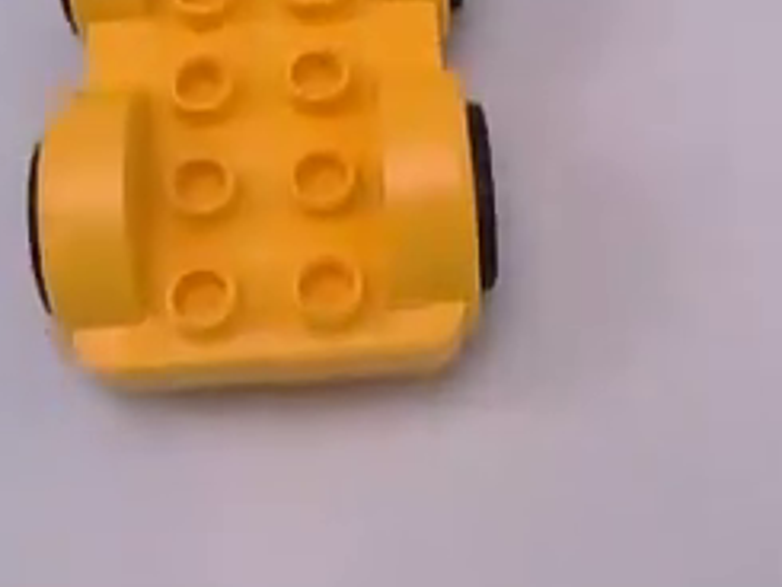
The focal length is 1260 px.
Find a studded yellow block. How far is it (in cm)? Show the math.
Pixel: (260, 183)
Endpoints: (67, 104), (456, 78)
Apparent span = √((456 − 67)² + (104 − 78)²) = 390 px
Actual span ≈ 5.2 cm
Depth = focal length × actual span / apparent span = 1260 × 5.2 / 390 = 16.8 cm
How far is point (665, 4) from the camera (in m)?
0.210
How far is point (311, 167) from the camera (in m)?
0.169
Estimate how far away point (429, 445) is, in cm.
17.5
